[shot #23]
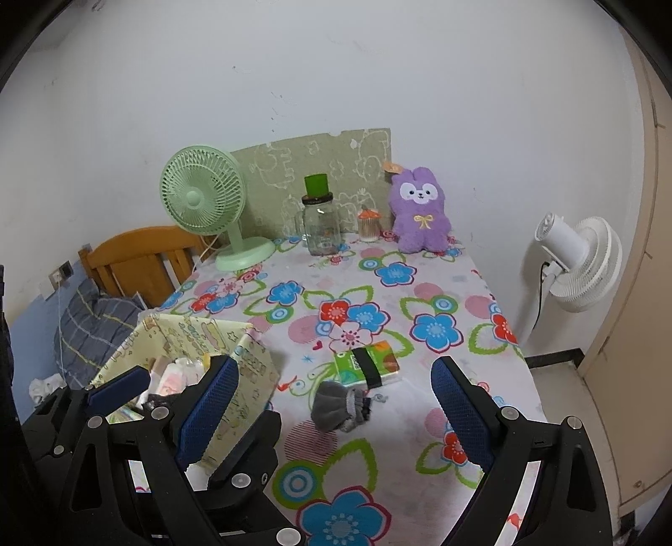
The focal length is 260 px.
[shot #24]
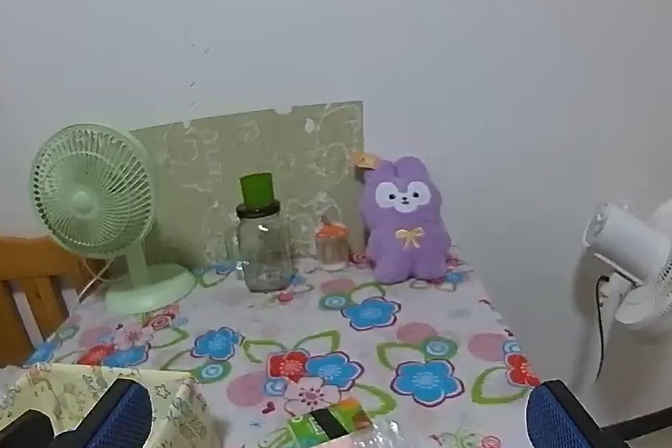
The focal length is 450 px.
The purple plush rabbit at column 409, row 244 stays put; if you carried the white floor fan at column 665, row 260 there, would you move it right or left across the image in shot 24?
left
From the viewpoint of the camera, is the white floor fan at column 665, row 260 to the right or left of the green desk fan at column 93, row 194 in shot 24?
right
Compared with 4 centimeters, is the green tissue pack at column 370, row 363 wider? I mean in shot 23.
yep
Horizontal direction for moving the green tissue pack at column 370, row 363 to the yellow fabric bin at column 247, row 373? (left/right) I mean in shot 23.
left
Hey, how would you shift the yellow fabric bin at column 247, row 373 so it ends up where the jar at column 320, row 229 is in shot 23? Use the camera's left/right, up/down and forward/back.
right by 6.1 centimeters, up by 22.0 centimeters and forward by 32.4 centimeters
